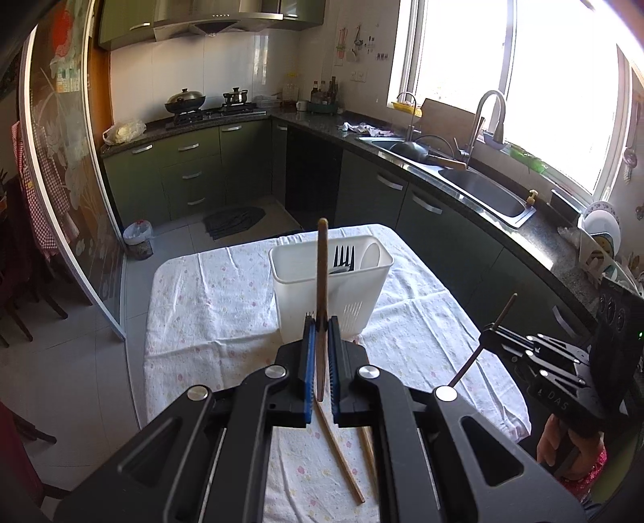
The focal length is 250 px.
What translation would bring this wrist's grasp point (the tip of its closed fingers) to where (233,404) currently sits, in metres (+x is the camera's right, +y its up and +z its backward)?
(-0.026, -0.008, 0.067)

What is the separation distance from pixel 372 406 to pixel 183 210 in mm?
1992

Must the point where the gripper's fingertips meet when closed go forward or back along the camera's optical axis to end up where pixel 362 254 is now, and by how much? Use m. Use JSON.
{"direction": "forward", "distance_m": 0.201}

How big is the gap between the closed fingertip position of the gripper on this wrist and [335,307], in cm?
18.6

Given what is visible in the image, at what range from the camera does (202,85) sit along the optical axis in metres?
1.525

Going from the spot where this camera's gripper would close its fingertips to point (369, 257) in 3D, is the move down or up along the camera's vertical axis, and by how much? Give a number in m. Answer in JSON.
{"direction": "up", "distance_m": 0.043}

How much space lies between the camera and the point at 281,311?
0.298 metres

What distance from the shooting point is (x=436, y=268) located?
2.694 feet

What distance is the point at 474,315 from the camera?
719 millimetres

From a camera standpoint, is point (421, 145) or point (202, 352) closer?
point (202, 352)

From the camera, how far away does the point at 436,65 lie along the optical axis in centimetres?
102.6

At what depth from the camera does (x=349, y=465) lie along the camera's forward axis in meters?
0.238

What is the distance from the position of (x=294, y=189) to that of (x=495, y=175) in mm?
1254

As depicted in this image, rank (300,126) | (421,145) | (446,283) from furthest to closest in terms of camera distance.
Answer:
(300,126)
(421,145)
(446,283)

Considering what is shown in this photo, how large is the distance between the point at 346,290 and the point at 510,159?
117.2 cm

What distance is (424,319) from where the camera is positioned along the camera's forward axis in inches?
16.65

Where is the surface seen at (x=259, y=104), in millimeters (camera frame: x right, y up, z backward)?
(-543, 1438, -1862)

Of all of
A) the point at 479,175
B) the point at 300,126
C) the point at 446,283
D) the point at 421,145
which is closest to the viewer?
the point at 446,283

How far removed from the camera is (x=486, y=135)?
2.882 feet

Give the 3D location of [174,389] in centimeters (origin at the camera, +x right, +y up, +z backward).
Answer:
(-21.5, -18.6, -28.7)

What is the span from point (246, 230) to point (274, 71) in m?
1.561

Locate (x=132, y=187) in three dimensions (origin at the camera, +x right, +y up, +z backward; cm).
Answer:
(-132.0, 53.6, -131.5)

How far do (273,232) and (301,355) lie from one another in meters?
1.747

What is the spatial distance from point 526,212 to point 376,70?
4.361 feet

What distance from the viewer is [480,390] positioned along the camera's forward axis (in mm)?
314

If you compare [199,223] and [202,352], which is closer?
[202,352]
